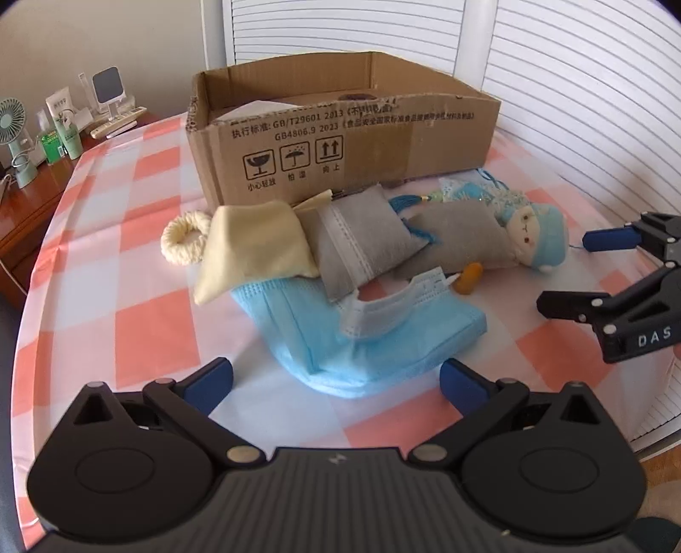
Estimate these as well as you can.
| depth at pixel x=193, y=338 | 16.4cm |
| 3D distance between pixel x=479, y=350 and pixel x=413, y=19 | 57.2cm |
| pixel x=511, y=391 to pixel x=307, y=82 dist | 43.9cm |
